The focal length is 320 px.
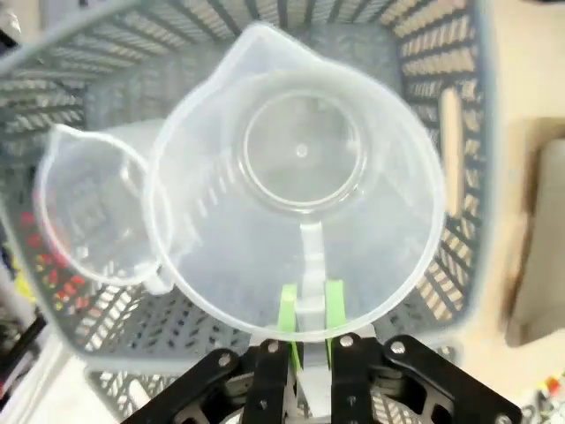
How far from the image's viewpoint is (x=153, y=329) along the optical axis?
0.230 m

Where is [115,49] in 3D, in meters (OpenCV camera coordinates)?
(-0.116, -0.115, 0.178)

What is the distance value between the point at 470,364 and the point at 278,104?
1.386 ft

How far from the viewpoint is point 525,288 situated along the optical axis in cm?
31.4

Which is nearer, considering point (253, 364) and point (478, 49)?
point (253, 364)

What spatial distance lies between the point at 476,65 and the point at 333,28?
0.131 meters

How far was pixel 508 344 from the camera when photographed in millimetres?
316

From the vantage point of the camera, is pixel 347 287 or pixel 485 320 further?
pixel 485 320

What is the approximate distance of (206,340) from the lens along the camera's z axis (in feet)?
0.695

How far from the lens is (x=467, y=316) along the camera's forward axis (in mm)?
177

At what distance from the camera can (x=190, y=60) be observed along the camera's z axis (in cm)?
23.2

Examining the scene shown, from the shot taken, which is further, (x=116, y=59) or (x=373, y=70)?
(x=373, y=70)

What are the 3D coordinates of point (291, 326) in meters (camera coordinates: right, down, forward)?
(0.003, 0.040, 0.113)

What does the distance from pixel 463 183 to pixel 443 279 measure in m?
0.076

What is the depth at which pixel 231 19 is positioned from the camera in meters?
0.183

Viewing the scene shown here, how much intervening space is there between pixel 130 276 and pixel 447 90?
22.7cm

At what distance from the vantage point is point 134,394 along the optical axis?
273 millimetres

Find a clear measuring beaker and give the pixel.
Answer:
(299,177)
